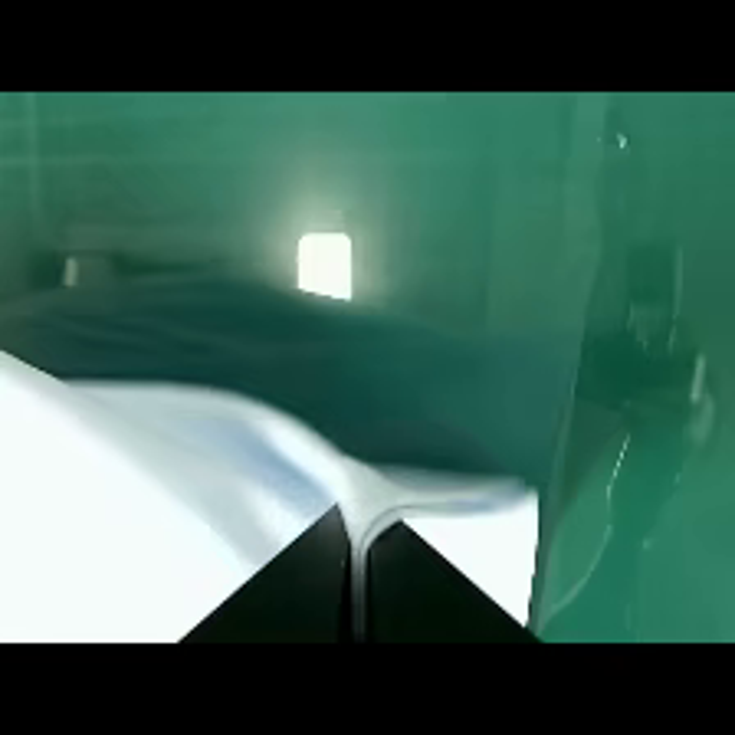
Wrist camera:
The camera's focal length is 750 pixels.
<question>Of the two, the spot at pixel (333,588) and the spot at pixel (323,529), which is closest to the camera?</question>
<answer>spot at pixel (333,588)</answer>
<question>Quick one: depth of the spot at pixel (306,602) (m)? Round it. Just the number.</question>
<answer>0.12</answer>
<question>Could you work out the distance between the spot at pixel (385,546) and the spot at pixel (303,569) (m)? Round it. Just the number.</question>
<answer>0.02</answer>
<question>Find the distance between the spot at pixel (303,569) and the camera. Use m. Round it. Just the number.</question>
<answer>0.13</answer>
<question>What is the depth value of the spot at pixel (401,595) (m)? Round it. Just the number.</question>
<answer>0.12</answer>
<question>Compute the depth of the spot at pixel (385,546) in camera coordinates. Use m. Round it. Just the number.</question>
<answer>0.14</answer>
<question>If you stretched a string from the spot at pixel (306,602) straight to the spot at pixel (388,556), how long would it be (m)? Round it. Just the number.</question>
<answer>0.02</answer>
